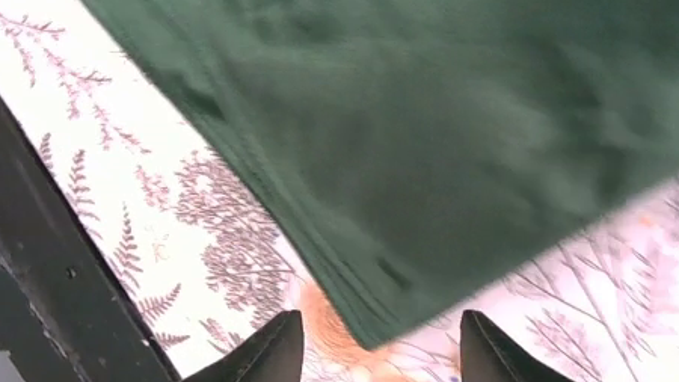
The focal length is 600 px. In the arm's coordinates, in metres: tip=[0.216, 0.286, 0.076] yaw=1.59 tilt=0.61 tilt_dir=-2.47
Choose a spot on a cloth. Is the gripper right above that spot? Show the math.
Cloth: pixel (442, 68)
Spot straight below the gripper: (450, 242)
Error right in the image ≈ -0.005 m
Error up in the image ≈ 0.055 m
Image right, in the arm's axes = (cos(yaw), sin(yaw)) = (cos(1.59), sin(1.59)) = (-0.019, 1.000)
Image up, in the arm's axes = (-sin(yaw), cos(yaw)) = (-1.000, -0.019)
Move = error right × image right + error up × image up = -0.005 × (-0.019, 1.000) + 0.055 × (-1.000, -0.019) = (-0.055, -0.006) m
Target = tip + move = (0.216, 0.286) + (-0.055, -0.006) = (0.161, 0.280) m
Distance to move = √((-0.055)² + (-0.006)²) = 0.055 m
Lined up (within 0.02 m)? 0.055 ≥ 0.02, so no
